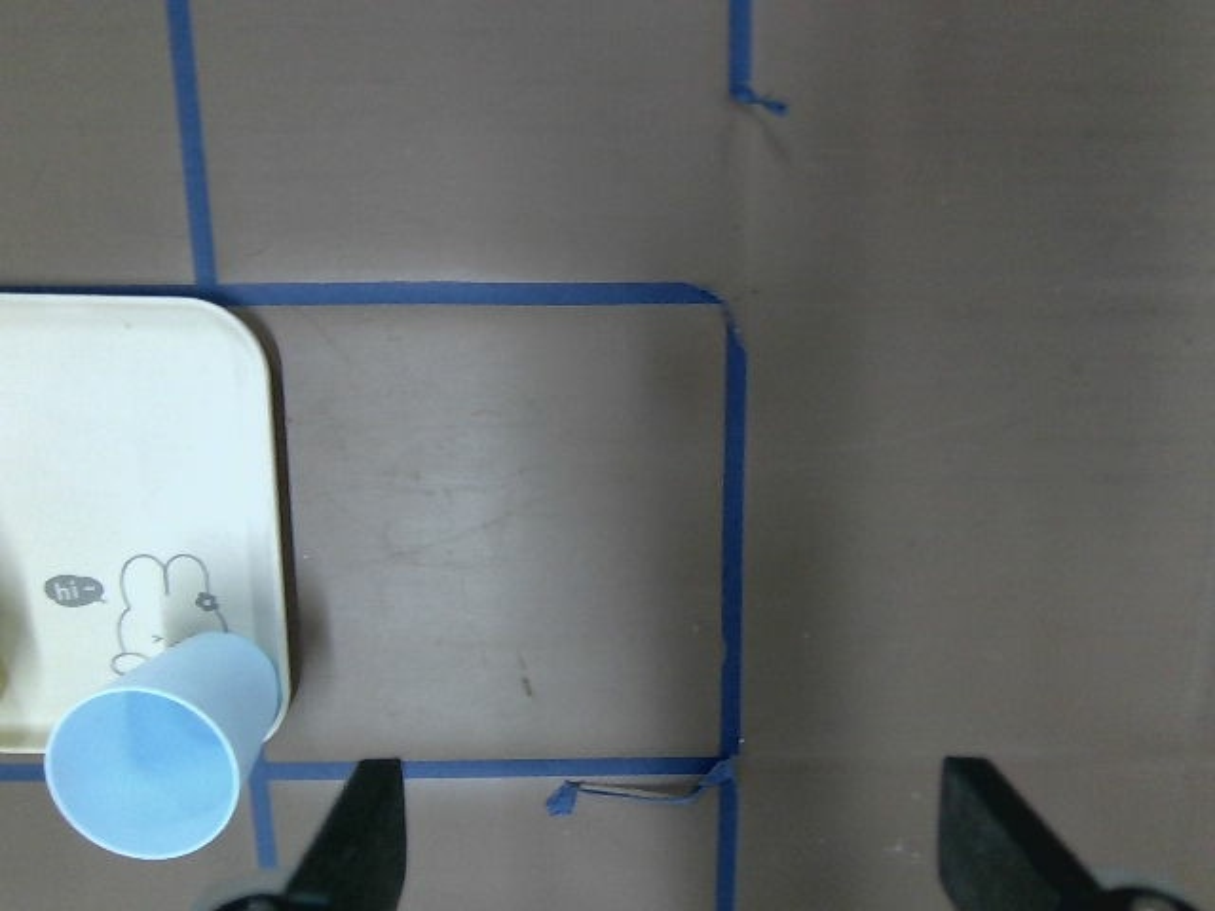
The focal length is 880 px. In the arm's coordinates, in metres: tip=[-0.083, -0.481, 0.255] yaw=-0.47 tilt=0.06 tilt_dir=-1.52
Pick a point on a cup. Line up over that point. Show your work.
Cup: pixel (149, 758)
Where the gripper would land: (626, 491)
Gap right in the image ≈ -0.223 m
Gap up in the image ≈ -0.115 m
Image right, in the arm's axes = (cos(yaw), sin(yaw)) = (cos(-0.47), sin(-0.47)) = (0.892, -0.453)
Image up, in the arm's axes = (-sin(yaw), cos(yaw)) = (0.453, 0.892)
Move = gap right × image right + gap up × image up = -0.223 × (0.892, -0.453) + (-0.115) × (0.453, 0.892) = (-0.251, -0.002) m
Goal = tip + move = (-0.083, -0.481) + (-0.251, -0.002) = (-0.334, -0.483) m
Length of the move = √((-0.251)² + (-0.002)²) = 0.251 m
Lined up before the move (within 0.02 m)? 0.251 ≥ 0.02, so no
